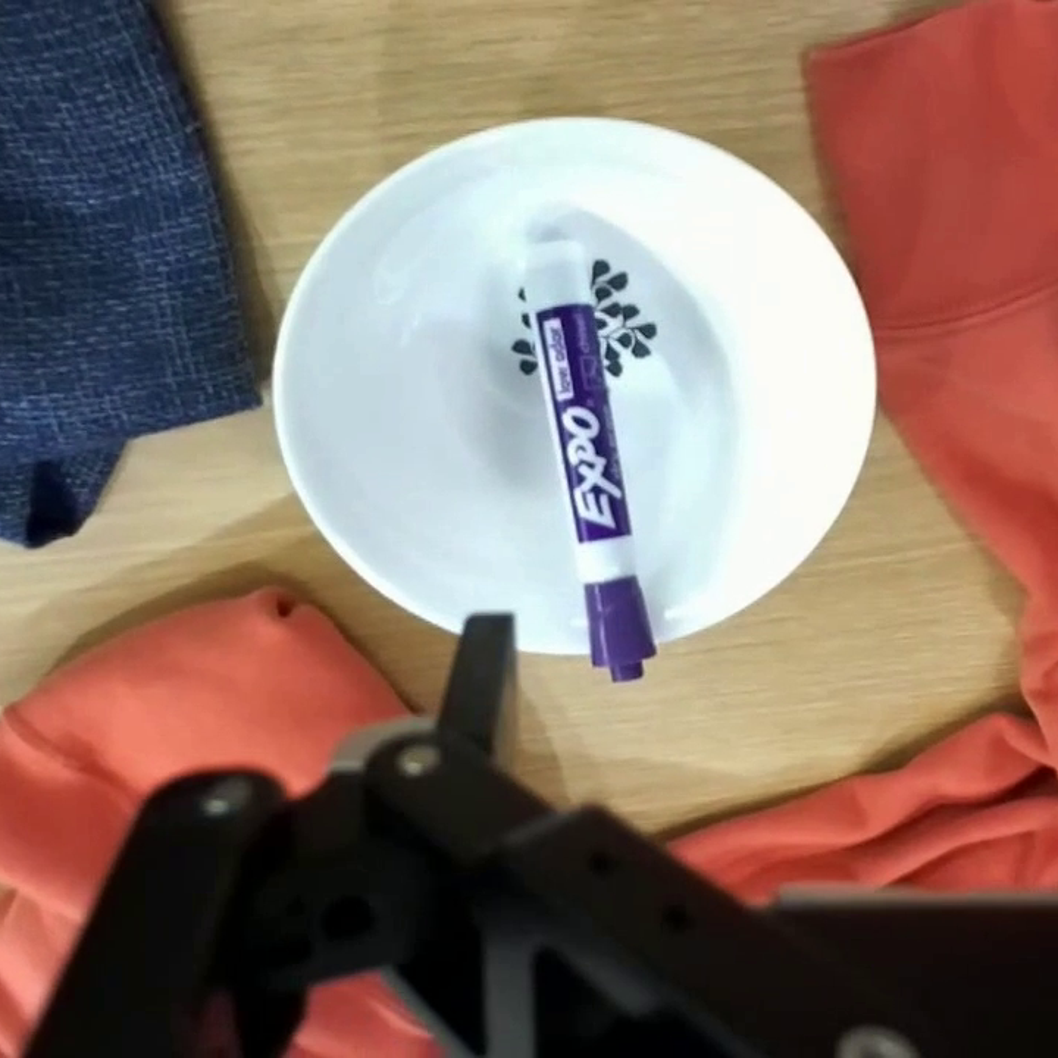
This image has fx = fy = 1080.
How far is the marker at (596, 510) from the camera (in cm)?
29.7
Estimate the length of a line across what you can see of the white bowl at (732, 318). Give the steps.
Actual size ≈ 14.7 cm
Opposite edges: (274, 386), (873, 386)
Size in pixels = 873 - 274 = 599 px
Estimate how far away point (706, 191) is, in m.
0.25
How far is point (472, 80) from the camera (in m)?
0.28
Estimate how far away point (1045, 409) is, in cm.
29.4
